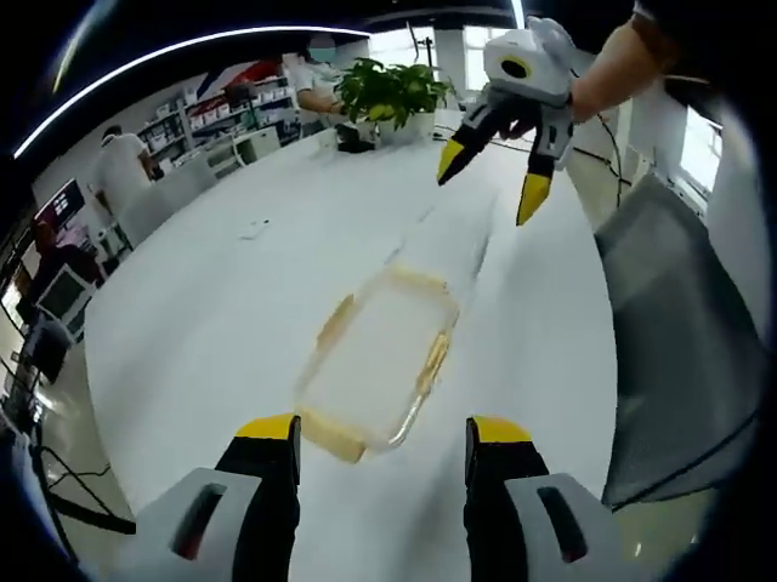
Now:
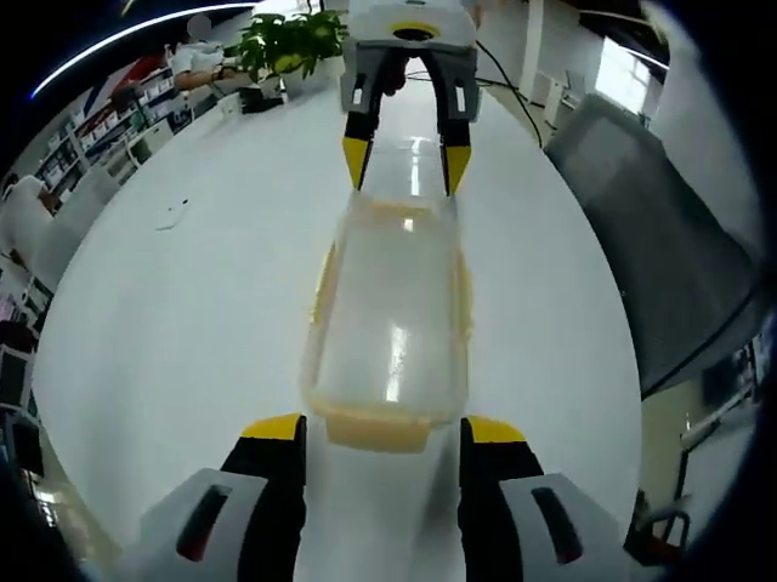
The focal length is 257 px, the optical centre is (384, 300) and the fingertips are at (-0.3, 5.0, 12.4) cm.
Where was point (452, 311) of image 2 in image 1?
[423, 370]
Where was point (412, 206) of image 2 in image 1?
[432, 278]
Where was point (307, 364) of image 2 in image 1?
[302, 377]
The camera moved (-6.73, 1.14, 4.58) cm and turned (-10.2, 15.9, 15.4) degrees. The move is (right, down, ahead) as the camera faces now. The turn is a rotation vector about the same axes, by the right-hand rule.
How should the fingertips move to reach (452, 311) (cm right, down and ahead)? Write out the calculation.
In image 1: (423, 370)
Lens distortion: small
Corrected for the turn = (423, 370) rotated by (10.2, -15.9, -15.4) degrees = (362, 320)
Parallax in x = 362 - 452 = -90 px
Pixels from centre = 362 - 384 = -22 px
Depth = (focal length * move right - pixels from centre * move ahead) / parallax = (257 * (-6.73) - (-22) * 4.58) / (-90) = (-1729.61 - (-100.76)) / (-90) = -1628.85 / (-90) = 18.1 cm
Right of the camera = (x - centre x) * depth / focal length = (452 - 384) * 18.1 / 257 = 4.8 cm
Down from the camera = (y - centre y) * depth / focal length = (311 - 300) * 18.1 / 257 = 0.8 cm
Offset = (right, down, depth) - fingertips = (4.8, 0.8, 18.1) - (-0.3, 5.0, 12.4) = (5.1, -4.2, 5.7) cm
Would closing now pinch that exact spot? no
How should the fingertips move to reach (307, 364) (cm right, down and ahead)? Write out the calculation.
In image 1: (302, 377)
Lens distortion: small
Corrected for the turn = (302, 377) rotated by (10.2, -15.9, -15.4) degrees = (241, 366)
Parallax in x = 241 - 307 = -66 px
Pixels from centre = 241 - 384 = -143 px
Depth = (focal length * move right - pixels from centre * move ahead) / parallax = (257 * (-6.73) - (-143) * 4.58) / (-66) = (-1729.61 - (-654.94)) / (-66) = -1074.67 / (-66) = 16.3 cm
Right of the camera ≈ -5.2 cm
Down from the camera ≈ 4.3 cm
Offset = (right, down, depth) - fingertips = (-5.2, 4.3, 16.3) - (-0.3, 5.0, 12.4) = (-4.9, -0.7, 3.9) cm
Would closing now pinch that exact spot? no
